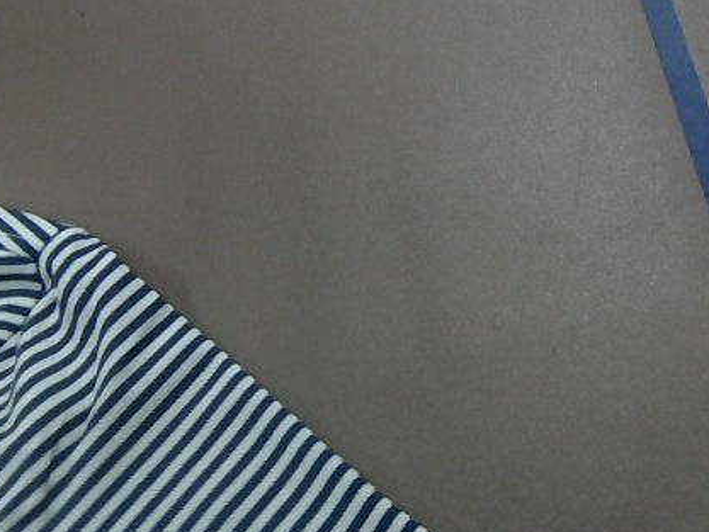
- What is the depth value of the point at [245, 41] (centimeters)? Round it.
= 30
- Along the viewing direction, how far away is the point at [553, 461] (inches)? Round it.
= 8
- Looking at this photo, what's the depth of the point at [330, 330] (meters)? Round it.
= 0.25
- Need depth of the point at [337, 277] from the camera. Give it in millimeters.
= 253
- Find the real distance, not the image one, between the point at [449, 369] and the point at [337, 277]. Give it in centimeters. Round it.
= 5
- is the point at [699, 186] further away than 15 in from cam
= Nope
